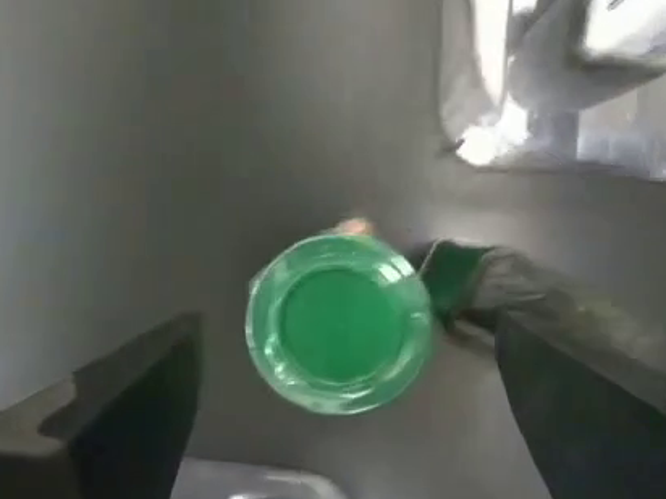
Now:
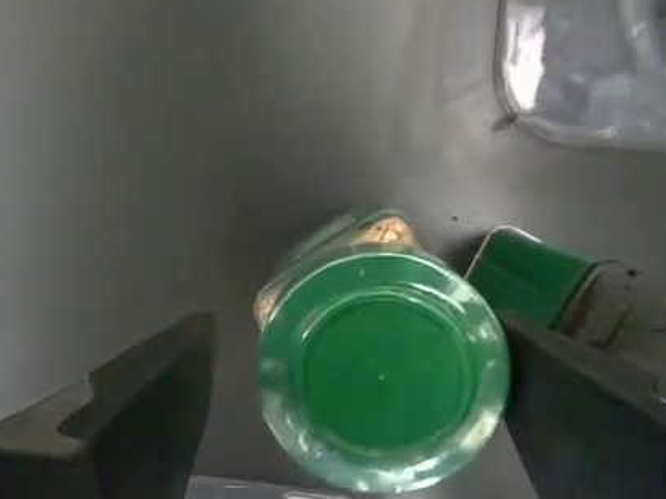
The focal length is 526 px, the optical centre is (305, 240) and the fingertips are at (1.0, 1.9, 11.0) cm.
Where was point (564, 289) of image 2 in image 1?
[468, 271]
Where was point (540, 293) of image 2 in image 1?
[461, 279]
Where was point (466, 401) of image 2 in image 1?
[396, 343]
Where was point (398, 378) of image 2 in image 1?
[348, 326]
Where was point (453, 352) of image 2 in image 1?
[386, 306]
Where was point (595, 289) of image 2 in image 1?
[485, 269]
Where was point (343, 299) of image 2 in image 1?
[308, 268]
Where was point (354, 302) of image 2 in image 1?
[316, 270]
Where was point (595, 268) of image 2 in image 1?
[486, 253]
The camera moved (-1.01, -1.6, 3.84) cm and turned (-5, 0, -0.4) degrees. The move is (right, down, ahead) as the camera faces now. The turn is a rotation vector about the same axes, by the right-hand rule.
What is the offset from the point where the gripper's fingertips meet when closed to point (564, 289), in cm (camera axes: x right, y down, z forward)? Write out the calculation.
In image 1: (468, 271)
Lens distortion: small
Without the rotation = (468, 271) rotated by (5, 0, 0.4) degrees = (468, 226)
Shift in x = 468 - 564 = -96 px
Pixels from centre = 468 - 305 = 163 px
Depth = (focal length * move right - pixels from centre * move ahead) / shift = (526 * (-1.01) - 163 * 3.84) / (-96) = (-531.26 - 625.92) / (-96) = -1157.18 / (-96) = 12.1 cm
Right of the camera = (x - centre x) * depth / focal length = (564 - 305) * 12.1 / 526 = 6.0 cm
Down from the camera = (y - centre y) * depth / focal length = (289 - 240) * 12.1 / 526 = 1.1 cm
From the fingertips = (right, down, depth) - fingertips = (6.0, 1.1, 12.1) - (1.0, 1.9, 11.0) = (5.0, -0.8, 1.1) cm
If I closed now, would that point be between the fingertips? no
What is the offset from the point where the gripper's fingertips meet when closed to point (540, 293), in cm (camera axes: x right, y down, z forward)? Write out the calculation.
In image 1: (461, 279)
Lens distortion: small
Without the rotation = (461, 279) rotated by (5, 0, 0.4) degrees = (460, 234)
Shift in x = 460 - 540 = -80 px
Pixels from centre = 460 - 305 = 155 px
Depth = (focal length * move right - pixels from centre * move ahead) / shift = (526 * (-1.01) - 155 * 3.84) / (-80) = (-531.26 - 595.2) / (-80) = -1126.46 / (-80) = 14.1 cm
Right of the camera = (x - centre x) * depth / focal length = (540 - 305) * 14.1 / 526 = 6.3 cm
Down from the camera = (y - centre y) * depth / focal length = (293 - 240) * 14.1 / 526 = 1.4 cm
From the fingertips = (right, down, depth) - fingertips = (6.3, 1.4, 14.1) - (1.0, 1.9, 11.0) = (5.3, -0.5, 3.1) cm
If I closed now, would that point be between the fingertips? no
